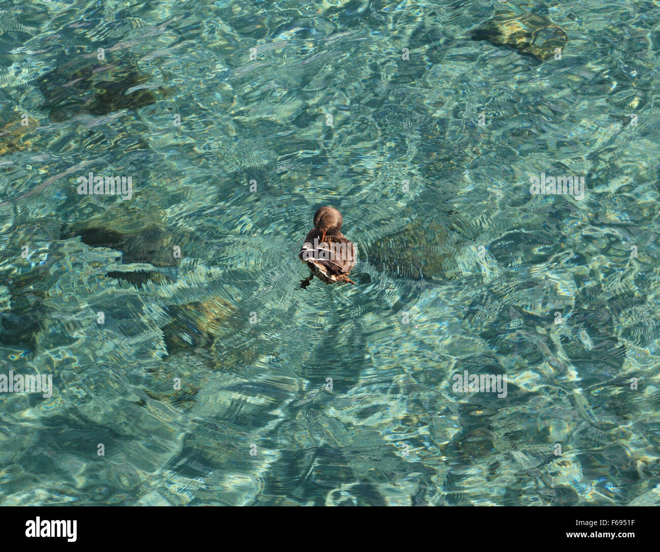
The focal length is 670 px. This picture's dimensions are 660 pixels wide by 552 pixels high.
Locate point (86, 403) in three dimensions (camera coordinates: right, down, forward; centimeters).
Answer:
(-213, 112, 589)

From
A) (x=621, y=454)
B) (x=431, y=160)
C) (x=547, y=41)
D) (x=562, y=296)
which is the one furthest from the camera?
(x=547, y=41)

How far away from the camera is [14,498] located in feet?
17.4

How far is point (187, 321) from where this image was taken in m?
6.41

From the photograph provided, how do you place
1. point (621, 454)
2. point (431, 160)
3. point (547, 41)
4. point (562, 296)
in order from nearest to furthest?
point (621, 454) < point (562, 296) < point (431, 160) < point (547, 41)

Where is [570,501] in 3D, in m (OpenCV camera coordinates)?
(1.89, 1.78, 5.31)

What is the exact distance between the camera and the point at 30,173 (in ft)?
25.6

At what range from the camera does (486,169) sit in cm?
773

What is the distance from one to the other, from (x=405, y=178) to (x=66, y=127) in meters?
4.23

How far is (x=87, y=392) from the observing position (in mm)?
5957

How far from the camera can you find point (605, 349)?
20.4 feet

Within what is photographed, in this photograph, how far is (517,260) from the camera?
22.7ft

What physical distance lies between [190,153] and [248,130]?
2.53 ft

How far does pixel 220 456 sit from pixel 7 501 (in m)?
1.67

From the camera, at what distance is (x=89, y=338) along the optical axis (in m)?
6.32

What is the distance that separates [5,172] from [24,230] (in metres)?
1.04

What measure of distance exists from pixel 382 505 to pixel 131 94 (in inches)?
240

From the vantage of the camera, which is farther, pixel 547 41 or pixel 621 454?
pixel 547 41

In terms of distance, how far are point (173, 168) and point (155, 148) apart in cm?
45

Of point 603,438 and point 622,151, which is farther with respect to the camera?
point 622,151

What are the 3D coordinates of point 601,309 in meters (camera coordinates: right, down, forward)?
(2.62, 0.33, 6.49)

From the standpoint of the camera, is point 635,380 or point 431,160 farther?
point 431,160

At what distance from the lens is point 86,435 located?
572 centimetres
